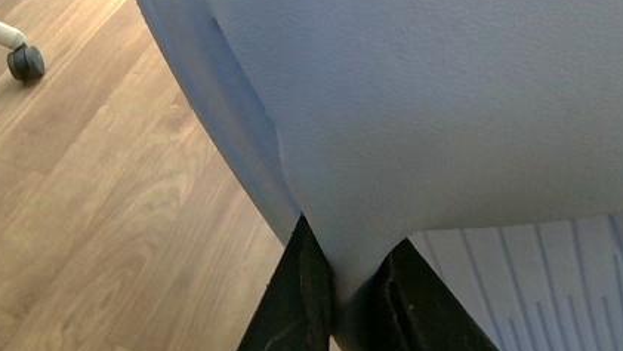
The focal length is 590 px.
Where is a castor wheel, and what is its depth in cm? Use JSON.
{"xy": [27, 64], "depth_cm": 92.4}
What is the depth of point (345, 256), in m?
0.079
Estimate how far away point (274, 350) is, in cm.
6.6
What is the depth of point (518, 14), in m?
0.075
